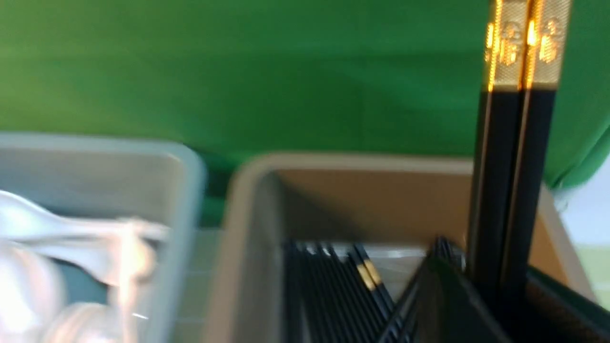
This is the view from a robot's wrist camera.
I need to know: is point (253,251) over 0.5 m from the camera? Nope.
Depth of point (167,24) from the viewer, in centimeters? Point (167,24) sits about 22.0 cm away.
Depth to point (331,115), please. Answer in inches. 10.4 in.
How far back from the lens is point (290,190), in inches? It's 12.0 in away.
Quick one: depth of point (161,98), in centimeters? Maybe 26.1 cm.
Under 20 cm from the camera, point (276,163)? Nope.
